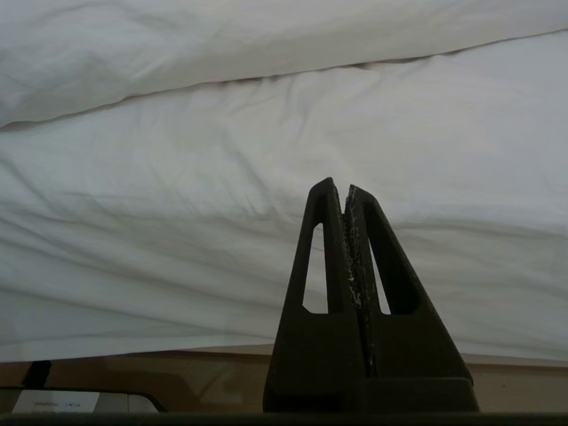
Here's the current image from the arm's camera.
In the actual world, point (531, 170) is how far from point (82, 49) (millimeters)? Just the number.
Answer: 361
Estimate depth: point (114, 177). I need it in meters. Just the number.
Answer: 0.319
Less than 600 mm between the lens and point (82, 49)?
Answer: Yes.
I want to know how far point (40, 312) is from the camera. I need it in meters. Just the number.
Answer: 0.449
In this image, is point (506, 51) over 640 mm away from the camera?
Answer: No.
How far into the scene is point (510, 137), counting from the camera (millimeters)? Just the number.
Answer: 308
